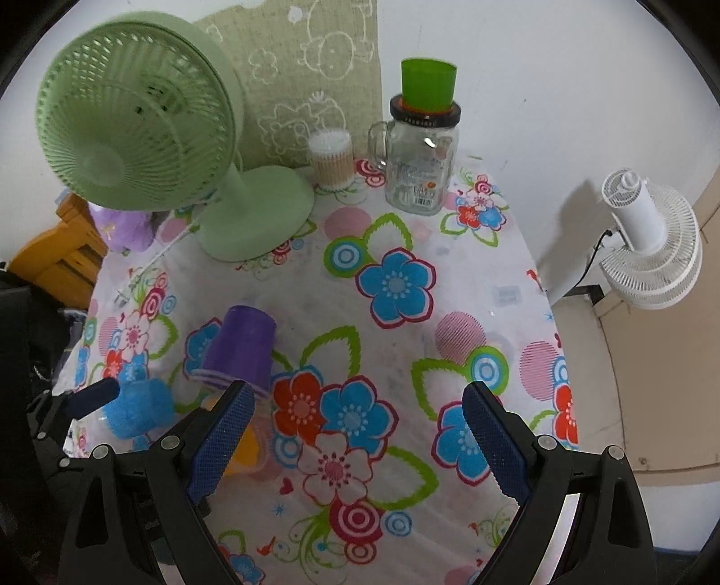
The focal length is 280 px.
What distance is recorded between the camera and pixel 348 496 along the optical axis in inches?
8.28

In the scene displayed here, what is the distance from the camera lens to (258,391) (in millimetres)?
215

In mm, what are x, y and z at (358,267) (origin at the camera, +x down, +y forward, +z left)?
(-45, 308, -1)

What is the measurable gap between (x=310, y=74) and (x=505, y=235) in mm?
333

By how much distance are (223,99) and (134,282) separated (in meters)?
0.345

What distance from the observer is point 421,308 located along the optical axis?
0.921 ft

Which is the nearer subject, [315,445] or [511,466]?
[511,466]

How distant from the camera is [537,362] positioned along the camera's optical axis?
24.5cm

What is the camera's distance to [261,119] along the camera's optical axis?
0.314 m

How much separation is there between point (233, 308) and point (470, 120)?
42.4 centimetres

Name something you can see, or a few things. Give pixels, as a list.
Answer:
- white fan [648, 243]

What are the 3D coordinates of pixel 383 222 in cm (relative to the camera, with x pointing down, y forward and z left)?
(-10.6, 33.2, -3.2)

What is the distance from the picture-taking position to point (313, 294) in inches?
11.75

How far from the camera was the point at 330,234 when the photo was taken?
330 mm

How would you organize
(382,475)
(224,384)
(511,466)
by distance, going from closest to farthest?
(511,466), (224,384), (382,475)

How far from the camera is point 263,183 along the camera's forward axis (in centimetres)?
34.9

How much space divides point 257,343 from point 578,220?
0.779 metres

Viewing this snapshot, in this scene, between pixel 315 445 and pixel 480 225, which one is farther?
pixel 480 225
